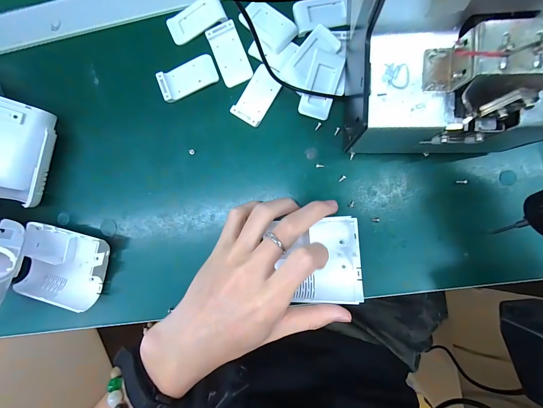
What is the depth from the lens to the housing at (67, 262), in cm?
25.1
